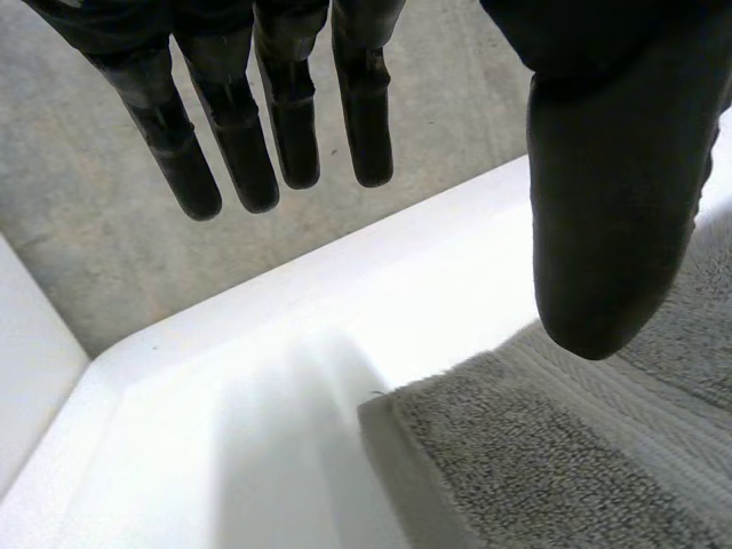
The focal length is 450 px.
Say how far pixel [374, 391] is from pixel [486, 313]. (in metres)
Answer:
0.089 metres
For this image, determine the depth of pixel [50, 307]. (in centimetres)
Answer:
47.9 centimetres
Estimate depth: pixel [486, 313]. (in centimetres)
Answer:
28.7 centimetres
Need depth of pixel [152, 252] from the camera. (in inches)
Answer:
20.1 inches
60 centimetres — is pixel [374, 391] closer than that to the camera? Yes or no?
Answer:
yes
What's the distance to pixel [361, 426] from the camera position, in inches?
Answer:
9.1 inches
